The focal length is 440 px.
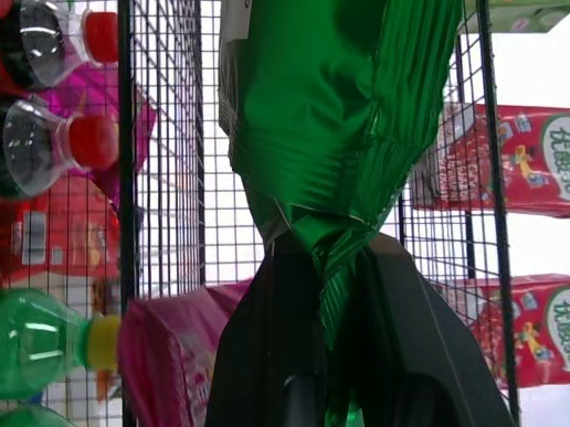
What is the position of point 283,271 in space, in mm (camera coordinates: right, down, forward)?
(0, 9, 68)

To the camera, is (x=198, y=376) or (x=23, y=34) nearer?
(x=198, y=376)

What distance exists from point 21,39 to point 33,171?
0.075 meters

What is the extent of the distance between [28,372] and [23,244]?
0.163 metres

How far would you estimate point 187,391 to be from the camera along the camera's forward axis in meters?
0.112

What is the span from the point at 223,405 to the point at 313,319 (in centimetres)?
1.7

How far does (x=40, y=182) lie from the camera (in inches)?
9.92

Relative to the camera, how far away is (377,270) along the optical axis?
70 mm

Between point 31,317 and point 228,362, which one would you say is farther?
point 31,317

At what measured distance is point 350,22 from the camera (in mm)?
63

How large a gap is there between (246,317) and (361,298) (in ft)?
0.061

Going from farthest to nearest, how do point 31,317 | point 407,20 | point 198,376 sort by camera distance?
point 31,317, point 198,376, point 407,20

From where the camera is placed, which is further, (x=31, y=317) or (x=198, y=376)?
(x=31, y=317)

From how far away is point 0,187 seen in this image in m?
0.237

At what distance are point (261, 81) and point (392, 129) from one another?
2.2 cm

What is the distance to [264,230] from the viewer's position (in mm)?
81

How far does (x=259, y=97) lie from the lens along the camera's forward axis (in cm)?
6.8

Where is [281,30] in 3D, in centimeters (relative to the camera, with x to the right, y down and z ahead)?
(-0.1, -2.8, 6.7)

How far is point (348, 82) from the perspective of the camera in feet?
0.208

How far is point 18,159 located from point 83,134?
3.6 centimetres

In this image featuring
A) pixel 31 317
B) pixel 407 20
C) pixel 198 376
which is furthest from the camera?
pixel 31 317

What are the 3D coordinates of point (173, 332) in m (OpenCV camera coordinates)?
(-0.030, 0.032, 0.117)

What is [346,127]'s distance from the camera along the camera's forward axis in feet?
0.211
